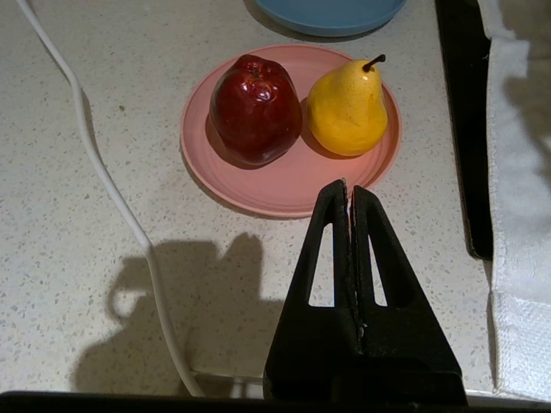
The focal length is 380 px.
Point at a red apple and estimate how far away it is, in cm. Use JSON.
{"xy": [254, 102], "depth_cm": 27.1}
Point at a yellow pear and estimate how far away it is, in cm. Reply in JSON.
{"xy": [346, 109], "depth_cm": 29.2}
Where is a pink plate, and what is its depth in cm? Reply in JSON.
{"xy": [272, 190], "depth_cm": 32.3}
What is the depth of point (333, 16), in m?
0.448
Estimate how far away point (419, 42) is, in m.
0.434
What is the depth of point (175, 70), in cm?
39.1
